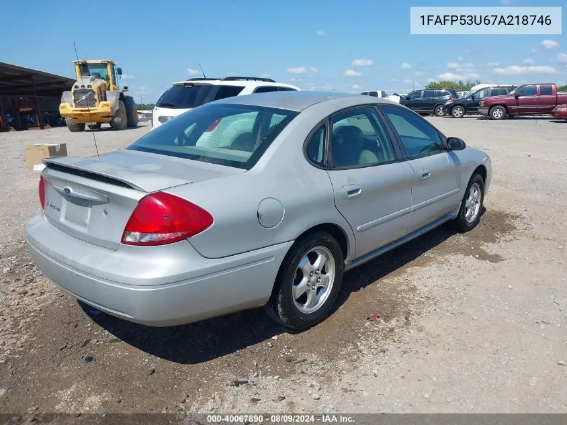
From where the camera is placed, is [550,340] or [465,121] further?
[465,121]

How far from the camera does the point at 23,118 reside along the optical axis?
83.9 feet

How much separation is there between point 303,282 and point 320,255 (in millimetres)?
233

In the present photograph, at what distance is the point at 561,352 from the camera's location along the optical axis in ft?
9.49

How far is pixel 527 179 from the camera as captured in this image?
319 inches

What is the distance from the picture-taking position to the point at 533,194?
23.0ft

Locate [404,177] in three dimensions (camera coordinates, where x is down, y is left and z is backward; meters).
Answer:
(-0.29, -1.02, -3.81)

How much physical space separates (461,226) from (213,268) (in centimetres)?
358

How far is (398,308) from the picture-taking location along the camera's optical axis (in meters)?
3.48

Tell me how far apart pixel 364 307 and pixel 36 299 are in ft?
8.56

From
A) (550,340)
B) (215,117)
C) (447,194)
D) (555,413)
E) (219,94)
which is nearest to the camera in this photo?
(555,413)

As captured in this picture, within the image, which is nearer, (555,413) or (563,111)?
(555,413)

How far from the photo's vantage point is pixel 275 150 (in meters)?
2.92

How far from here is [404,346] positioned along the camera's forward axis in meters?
2.97

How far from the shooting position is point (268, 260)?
2707 mm

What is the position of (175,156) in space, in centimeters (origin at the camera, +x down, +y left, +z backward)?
(-39, 75, -314)

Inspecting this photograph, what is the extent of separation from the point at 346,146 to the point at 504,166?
7.41 metres

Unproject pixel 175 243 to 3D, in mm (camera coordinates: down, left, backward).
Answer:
(162, 570, -2372)

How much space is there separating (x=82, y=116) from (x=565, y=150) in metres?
18.3

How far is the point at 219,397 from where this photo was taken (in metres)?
2.52

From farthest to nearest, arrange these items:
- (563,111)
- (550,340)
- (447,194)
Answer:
1. (563,111)
2. (447,194)
3. (550,340)

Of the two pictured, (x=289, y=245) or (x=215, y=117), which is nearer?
(x=289, y=245)

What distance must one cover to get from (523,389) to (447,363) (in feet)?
1.39
